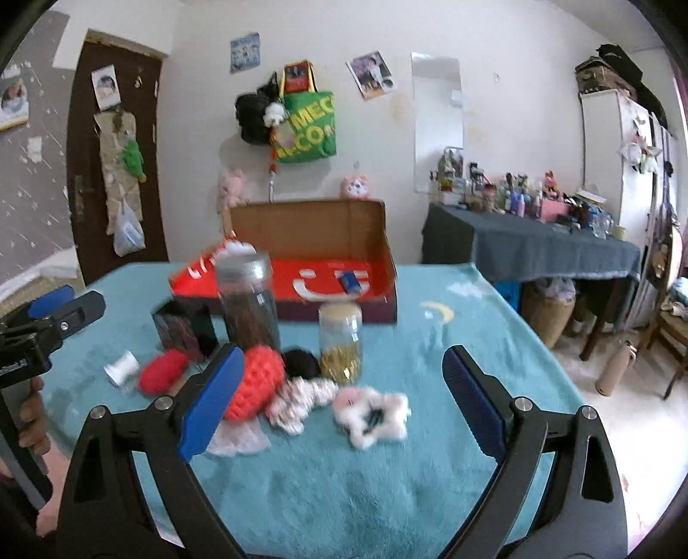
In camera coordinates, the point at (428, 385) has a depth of 9.7 inches.
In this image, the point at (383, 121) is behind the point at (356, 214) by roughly 29.0 inches.
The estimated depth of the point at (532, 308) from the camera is 45.1 inches.
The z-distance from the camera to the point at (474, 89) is 45.1 inches.
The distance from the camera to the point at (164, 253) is 66.2 inches.
